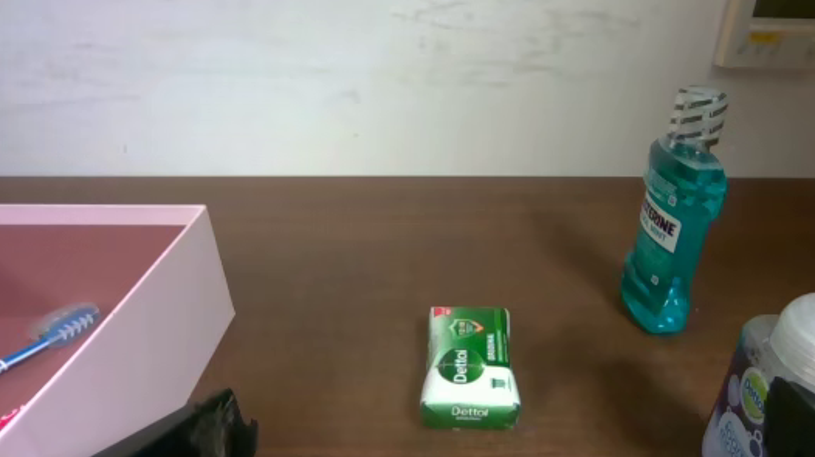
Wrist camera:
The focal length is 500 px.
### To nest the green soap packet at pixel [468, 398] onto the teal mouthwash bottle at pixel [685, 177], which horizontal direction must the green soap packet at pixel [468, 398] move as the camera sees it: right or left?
right

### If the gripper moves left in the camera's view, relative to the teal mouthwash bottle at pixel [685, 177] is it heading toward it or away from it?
away from it

